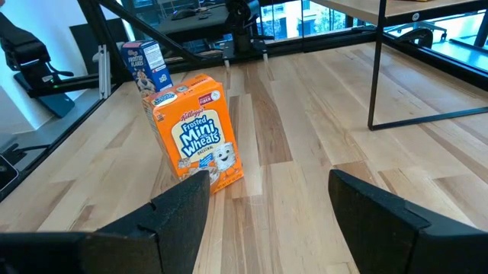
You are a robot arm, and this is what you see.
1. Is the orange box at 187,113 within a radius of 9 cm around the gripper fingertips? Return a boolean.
False
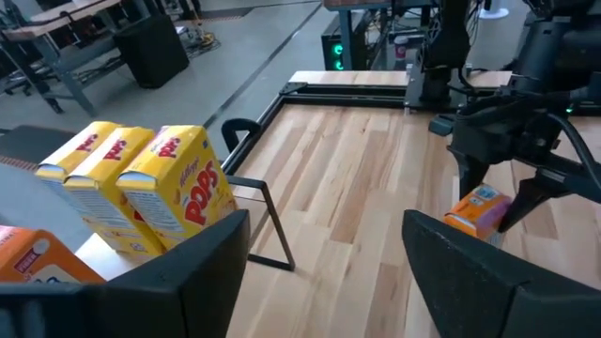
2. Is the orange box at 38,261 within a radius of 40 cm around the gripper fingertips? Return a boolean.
True
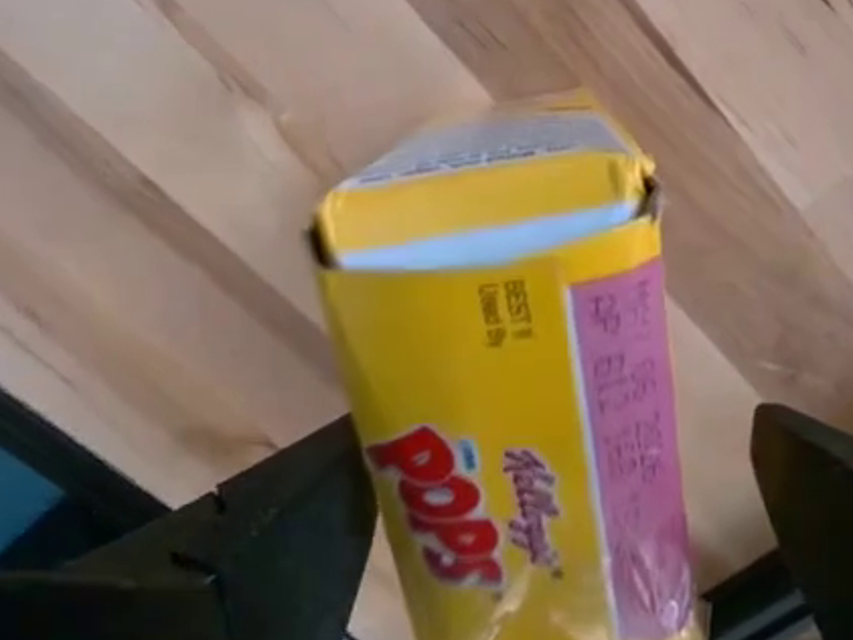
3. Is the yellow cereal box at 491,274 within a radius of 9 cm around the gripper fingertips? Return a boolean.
True
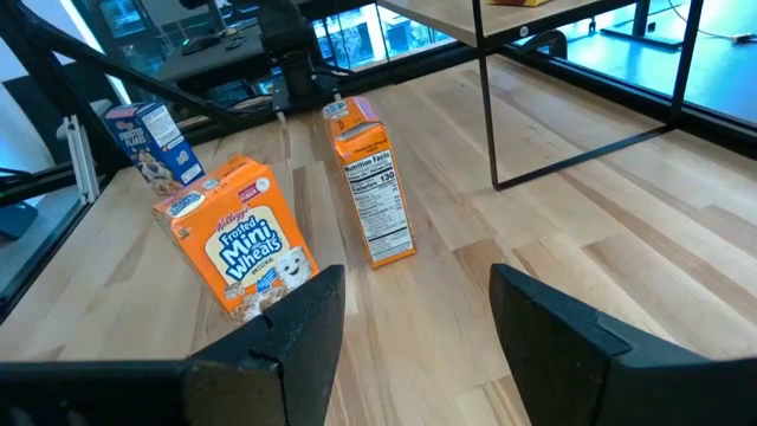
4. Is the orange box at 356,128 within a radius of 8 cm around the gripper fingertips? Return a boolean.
False
